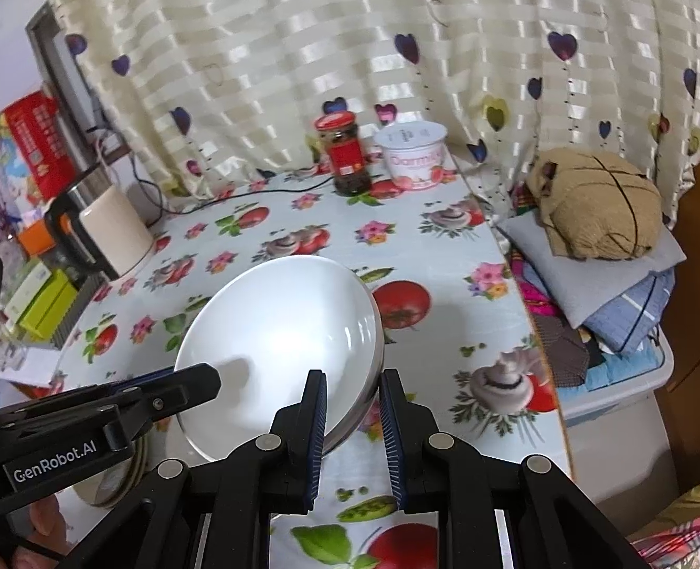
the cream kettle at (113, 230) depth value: 0.50 metres
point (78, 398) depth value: 0.12 metres
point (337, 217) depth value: 0.49 metres
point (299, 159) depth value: 0.64 metres
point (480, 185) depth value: 0.60 metres
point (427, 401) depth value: 0.26 metres
